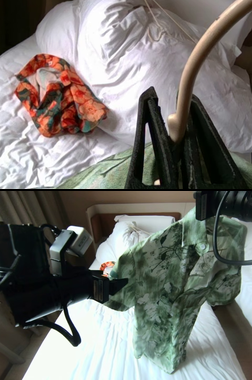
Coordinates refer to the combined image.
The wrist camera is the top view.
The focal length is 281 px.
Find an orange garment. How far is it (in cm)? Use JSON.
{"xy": [58, 96], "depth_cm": 99.1}
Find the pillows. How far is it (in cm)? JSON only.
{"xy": [141, 41], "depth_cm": 104.4}
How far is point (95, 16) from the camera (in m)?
1.052
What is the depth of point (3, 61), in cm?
122.0
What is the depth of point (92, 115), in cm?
97.6
